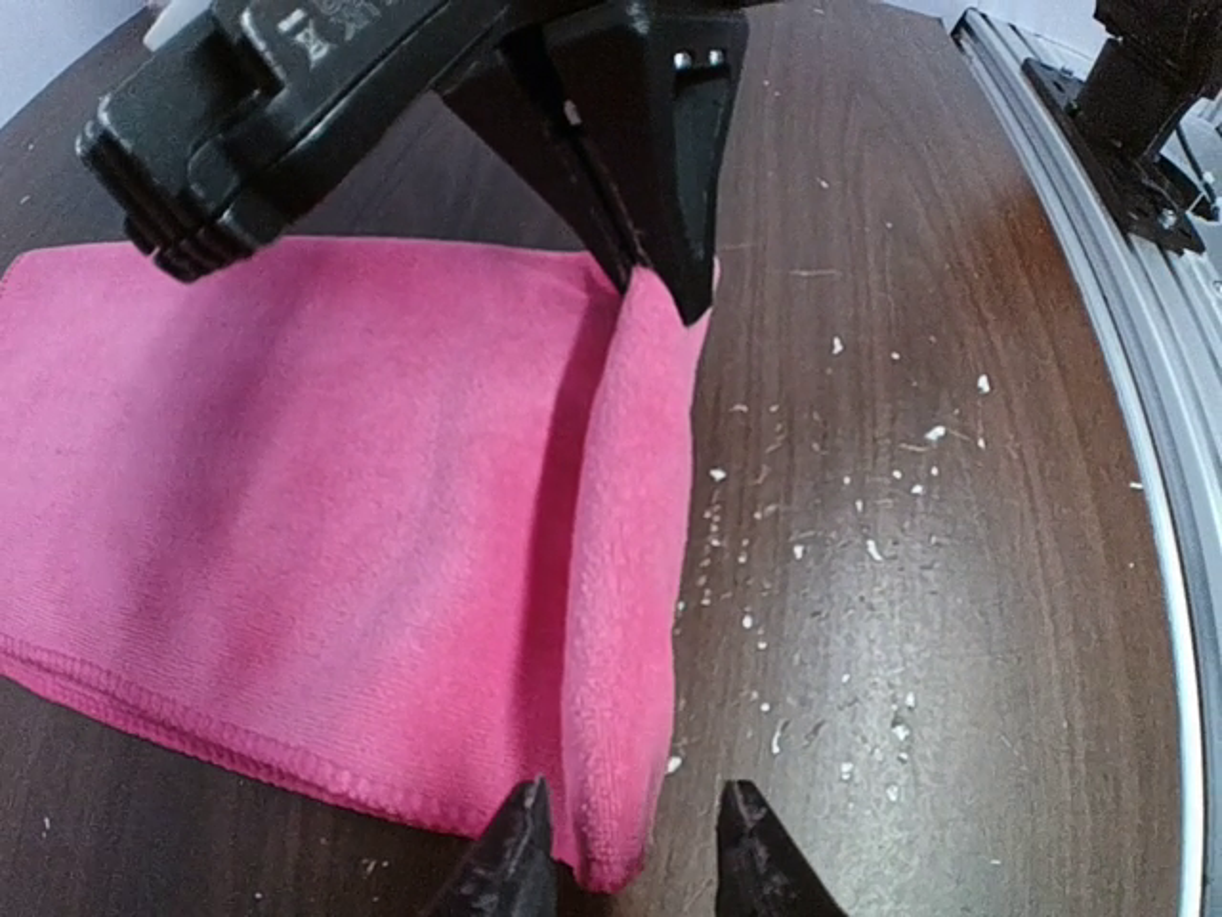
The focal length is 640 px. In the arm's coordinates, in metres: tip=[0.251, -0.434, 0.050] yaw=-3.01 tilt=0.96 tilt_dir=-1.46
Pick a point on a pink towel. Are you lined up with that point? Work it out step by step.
Pink towel: at (346, 497)
Where the gripper would land if it went straight down: (632, 812)
Gap right in the image ≈ -0.069 m
Gap up in the image ≈ 0.070 m
Image right, in the arm's axes = (cos(yaw), sin(yaw)) = (cos(-3.01), sin(-3.01)) = (-0.991, -0.131)
Image up, in the arm's axes = (-sin(yaw), cos(yaw)) = (0.131, -0.991)
Move = gap right · image right + gap up · image up = -0.069 · (-0.991, -0.131) + 0.070 · (0.131, -0.991) = (0.078, -0.060) m
Target = tip + move = (0.251, -0.434) + (0.078, -0.060) = (0.329, -0.494) m
Distance to move = √(0.078² + (-0.060)²) = 0.098 m
Lined up (within 0.02 m)? 0.098 ≥ 0.02, so no
